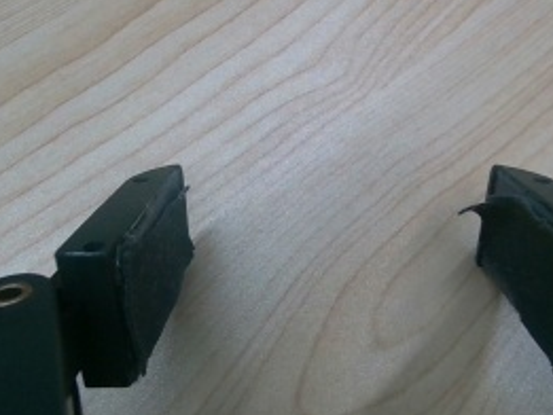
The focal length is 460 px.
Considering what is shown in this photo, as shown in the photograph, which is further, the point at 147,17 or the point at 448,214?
the point at 147,17

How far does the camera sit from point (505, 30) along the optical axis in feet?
0.434

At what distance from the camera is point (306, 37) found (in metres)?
0.134

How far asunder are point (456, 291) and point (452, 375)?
1.8 centimetres

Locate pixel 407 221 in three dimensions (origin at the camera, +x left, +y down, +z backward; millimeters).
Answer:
(-31, 3, -107)

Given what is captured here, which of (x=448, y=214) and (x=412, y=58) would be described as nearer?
(x=448, y=214)

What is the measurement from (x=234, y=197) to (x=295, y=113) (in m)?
0.029

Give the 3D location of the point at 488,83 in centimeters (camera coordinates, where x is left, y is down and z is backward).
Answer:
(-5.9, -3.4, -12.4)

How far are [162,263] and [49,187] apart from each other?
0.175ft

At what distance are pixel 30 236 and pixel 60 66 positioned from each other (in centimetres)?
5.2

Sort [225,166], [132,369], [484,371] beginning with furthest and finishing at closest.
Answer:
[225,166], [484,371], [132,369]

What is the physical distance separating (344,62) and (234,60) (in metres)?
0.031

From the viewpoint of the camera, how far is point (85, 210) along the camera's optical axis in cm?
11.3

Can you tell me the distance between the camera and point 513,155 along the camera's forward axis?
113 millimetres

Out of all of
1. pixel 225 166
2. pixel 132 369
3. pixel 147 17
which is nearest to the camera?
pixel 132 369

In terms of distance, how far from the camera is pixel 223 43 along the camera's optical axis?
0.135 metres

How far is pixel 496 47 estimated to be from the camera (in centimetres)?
12.9

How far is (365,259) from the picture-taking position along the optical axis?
0.338 feet

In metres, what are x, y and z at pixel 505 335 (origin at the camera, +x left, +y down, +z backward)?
(-0.048, 0.027, -0.093)

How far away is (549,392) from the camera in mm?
88

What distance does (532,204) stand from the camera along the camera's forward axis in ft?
0.252

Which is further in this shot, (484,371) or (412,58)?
(412,58)
